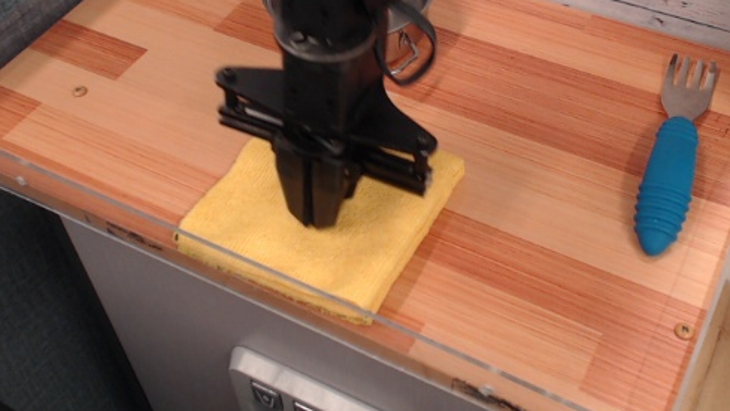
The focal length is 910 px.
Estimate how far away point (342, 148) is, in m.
0.391
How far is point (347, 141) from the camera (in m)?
0.391
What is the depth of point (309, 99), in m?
0.373
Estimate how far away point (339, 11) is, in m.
0.335
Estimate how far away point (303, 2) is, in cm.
34.0
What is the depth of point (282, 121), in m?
0.398
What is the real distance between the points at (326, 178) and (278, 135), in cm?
2.8
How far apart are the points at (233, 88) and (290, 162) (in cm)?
4.0
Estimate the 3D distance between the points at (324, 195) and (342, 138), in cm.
3.2
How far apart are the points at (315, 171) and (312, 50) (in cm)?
10.0
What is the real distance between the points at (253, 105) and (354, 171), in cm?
5.6
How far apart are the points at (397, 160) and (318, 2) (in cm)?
8.9
